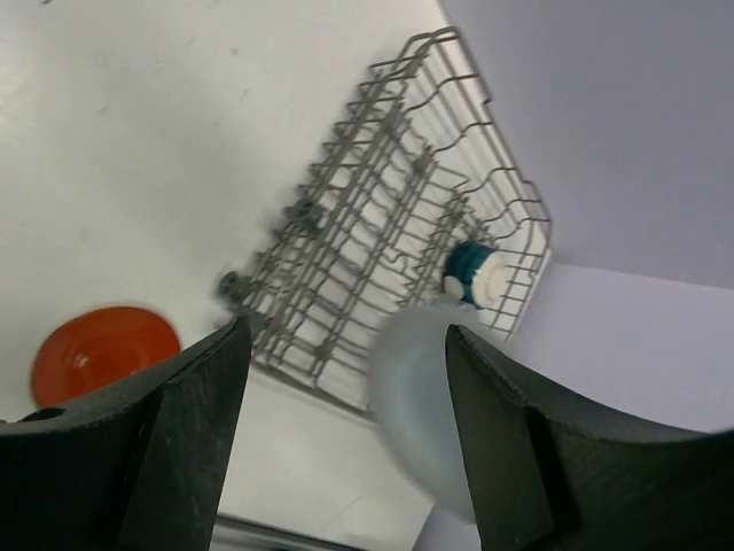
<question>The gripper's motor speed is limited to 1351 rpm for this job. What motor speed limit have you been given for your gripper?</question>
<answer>1351 rpm</answer>
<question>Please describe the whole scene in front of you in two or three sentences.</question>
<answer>A grey wire dish rack stands on a pale surface, with a teal and white cup-like item inside it. A red-orange dish lies on the surface off to the left. A blurred pale blue-grey dish is close to my dark gripper fingers, in front of the rack.</answer>
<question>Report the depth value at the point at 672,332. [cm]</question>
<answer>82.9</answer>
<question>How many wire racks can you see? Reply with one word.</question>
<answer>One</answer>
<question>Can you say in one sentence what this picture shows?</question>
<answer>It shows my gripper with a pale blue-grey dish near a wire dish rack, with a red-orange dish on the surface nearby.</answer>
